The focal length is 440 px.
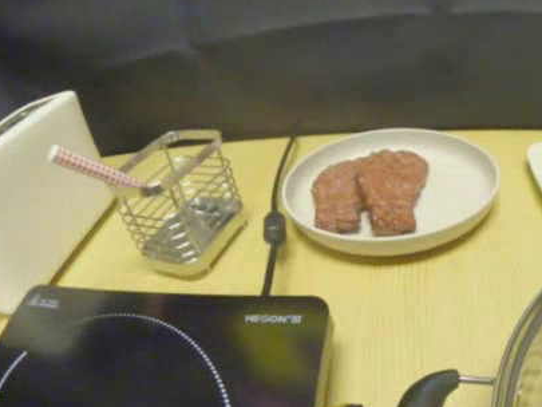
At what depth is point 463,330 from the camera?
259 mm

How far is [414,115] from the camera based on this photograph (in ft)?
1.72

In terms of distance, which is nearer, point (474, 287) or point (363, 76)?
point (474, 287)

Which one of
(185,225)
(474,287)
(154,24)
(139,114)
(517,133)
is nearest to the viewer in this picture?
(474,287)

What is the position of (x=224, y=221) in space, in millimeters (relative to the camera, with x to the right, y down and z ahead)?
(-48, 19, 427)

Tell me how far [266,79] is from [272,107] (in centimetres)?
4.5

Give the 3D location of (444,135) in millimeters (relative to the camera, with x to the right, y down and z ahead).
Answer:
(187, -87, 437)

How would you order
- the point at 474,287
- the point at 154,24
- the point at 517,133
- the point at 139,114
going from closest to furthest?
the point at 474,287, the point at 517,133, the point at 154,24, the point at 139,114

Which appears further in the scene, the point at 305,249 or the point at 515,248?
the point at 305,249

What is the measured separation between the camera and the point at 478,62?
1.494 feet

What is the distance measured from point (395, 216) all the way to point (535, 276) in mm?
135

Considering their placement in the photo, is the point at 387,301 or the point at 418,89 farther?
the point at 418,89

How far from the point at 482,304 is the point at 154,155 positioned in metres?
0.53

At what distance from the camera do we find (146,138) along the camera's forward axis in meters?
0.67

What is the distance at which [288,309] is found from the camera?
0.849 ft

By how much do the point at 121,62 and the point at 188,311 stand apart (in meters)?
0.48

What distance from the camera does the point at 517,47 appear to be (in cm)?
42.6

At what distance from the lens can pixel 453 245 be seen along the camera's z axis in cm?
33.5

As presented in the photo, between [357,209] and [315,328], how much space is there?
184 mm

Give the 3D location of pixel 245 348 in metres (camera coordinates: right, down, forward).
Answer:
(-0.020, 0.092, 0.238)

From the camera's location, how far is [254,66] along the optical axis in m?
0.55

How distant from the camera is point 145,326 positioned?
273 millimetres

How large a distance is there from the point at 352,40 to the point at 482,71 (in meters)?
0.17
